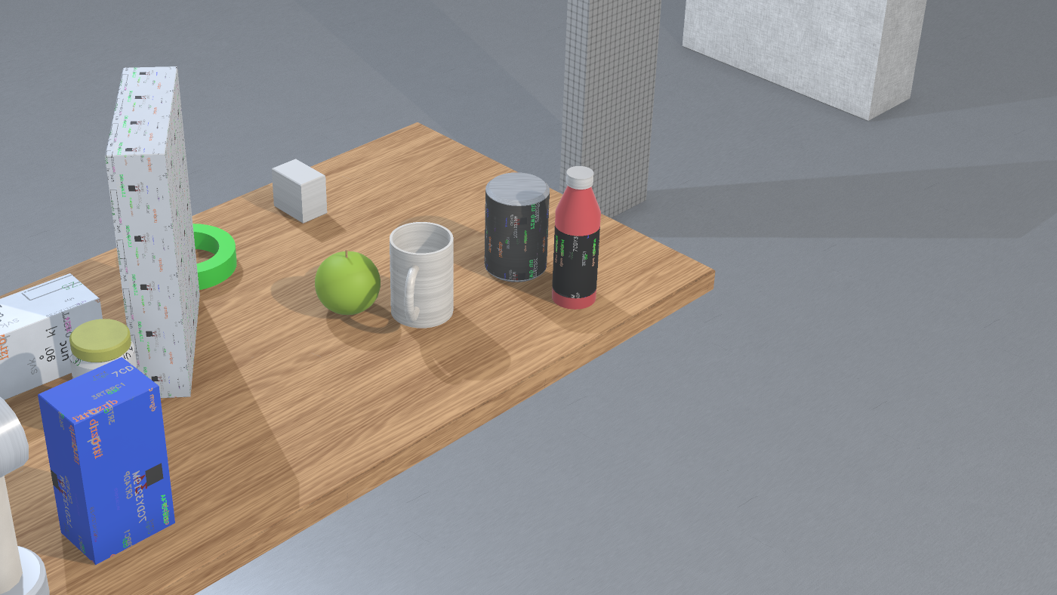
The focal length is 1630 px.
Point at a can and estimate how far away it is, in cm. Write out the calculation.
Position in the image: (516, 226)
Edge pixels: (515, 282), (518, 172)
Span in the image = sqrt((518 - 515)^2 + (282 - 172)^2) = 110 px
True span: about 12.7 cm
Distance = focal length * true span / span in the image = 1630 * 12.7 / 110 = 188.2 cm
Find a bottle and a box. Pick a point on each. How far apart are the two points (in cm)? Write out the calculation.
Bottle: at (576, 242), depth: about 181.9 cm
Box: at (108, 458), depth: about 144.8 cm
Difference across the image: about 47.2 cm
Depth difference = 181.9 - 144.8 = 37.1 cm
Straight-line distance = sqrt(difference across the image^2 + depth difference^2) = sqrt(47.2^2 + 37.1^2) = 60.0 cm
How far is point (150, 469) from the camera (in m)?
1.490
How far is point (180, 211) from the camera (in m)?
1.686
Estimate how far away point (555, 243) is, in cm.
184.1
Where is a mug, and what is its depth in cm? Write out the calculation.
Position in the image: (421, 274)
Edge pixels: (421, 222), (421, 328)
Span in the image = 328 - 222 = 106 px
True span: about 11.9 cm
Distance = focal length * true span / span in the image = 1630 * 11.9 / 106 = 183.0 cm
